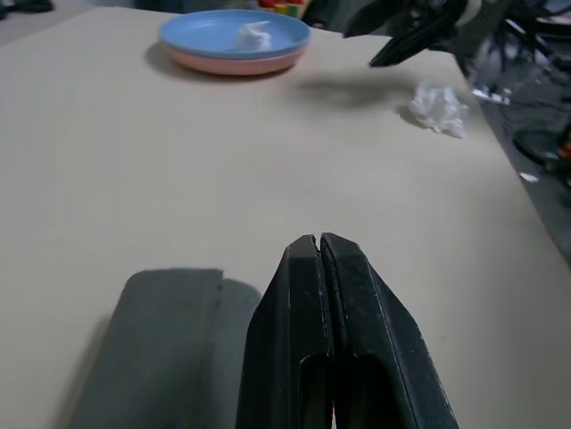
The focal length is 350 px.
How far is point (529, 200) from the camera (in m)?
0.28
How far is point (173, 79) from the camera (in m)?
0.39
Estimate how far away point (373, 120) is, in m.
0.35
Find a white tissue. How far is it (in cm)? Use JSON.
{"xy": [434, 106], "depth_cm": 34.9}
